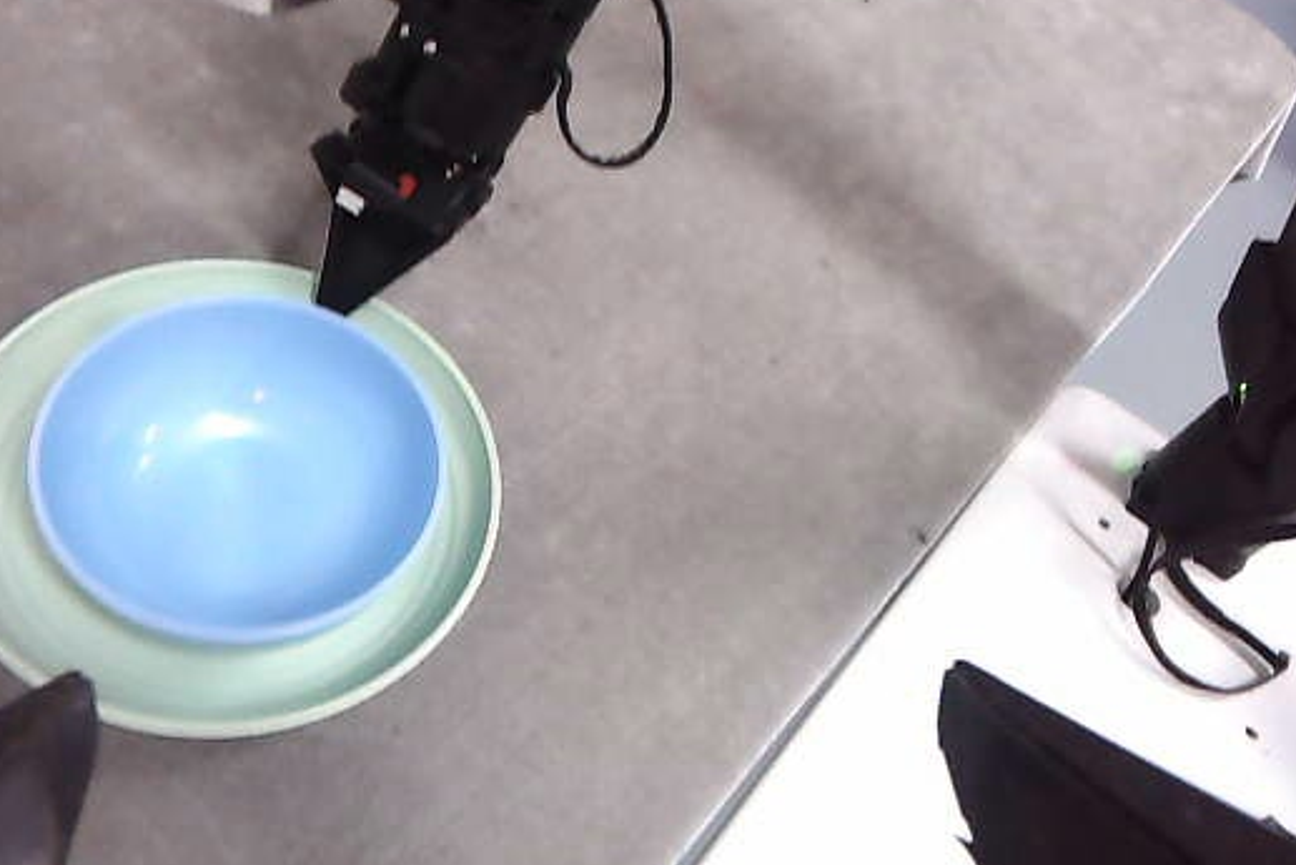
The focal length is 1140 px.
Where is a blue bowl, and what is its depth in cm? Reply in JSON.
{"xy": [234, 472], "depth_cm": 43.0}
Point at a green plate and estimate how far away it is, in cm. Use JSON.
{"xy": [171, 688], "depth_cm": 36.9}
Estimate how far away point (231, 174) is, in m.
0.53
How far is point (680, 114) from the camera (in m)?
0.63
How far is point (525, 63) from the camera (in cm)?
41.1
